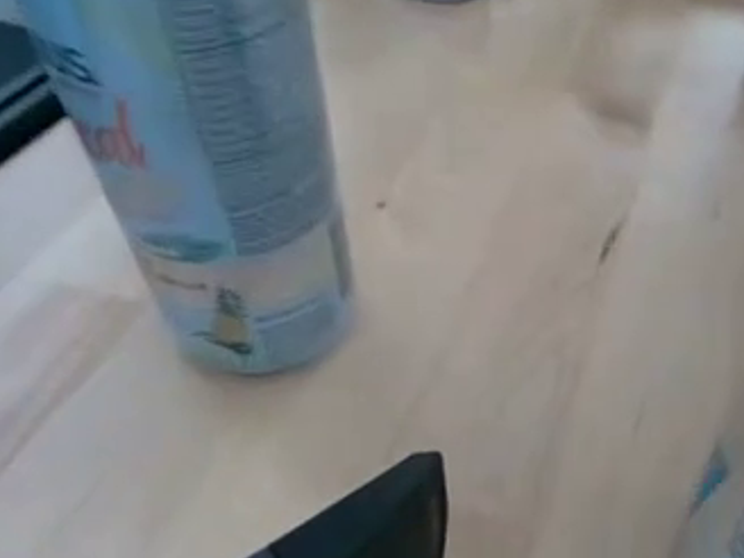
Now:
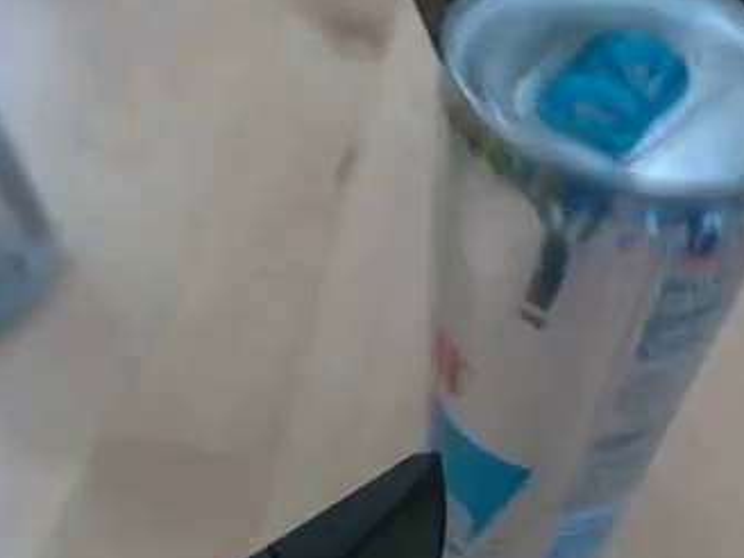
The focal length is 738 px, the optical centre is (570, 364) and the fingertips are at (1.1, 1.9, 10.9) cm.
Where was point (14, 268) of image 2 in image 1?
[328, 318]
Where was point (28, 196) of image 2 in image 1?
[345, 254]
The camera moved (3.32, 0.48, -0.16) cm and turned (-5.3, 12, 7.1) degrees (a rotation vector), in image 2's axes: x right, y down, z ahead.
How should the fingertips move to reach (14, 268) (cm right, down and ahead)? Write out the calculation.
In image 1: (328, 318)
Lens distortion: small
With the camera's turn undone = (328, 318) rotated by (5.3, -12, -7.1) degrees = (129, 285)
Disparity in x = 129 - 14 = 115 px
Pixels from centre = 129 - 570 = -441 px
Depth = (focal length * move right - pixels from centre * move ahead) / disparity = (738 * 3.32 - (-441) * (-0.16)) / 115 = (2450.16 - 70.56) / 115 = 2379.6 / 115 = 20.7 cm
Right of the camera ~ -15.8 cm
Down from the camera ~ -2.7 cm
Offset = (right, down, depth) - fingertips = (-15.8, -2.7, 20.7) - (1.1, 1.9, 10.9) = (-16.9, -4.6, 9.8) cm
Between the fingers? no
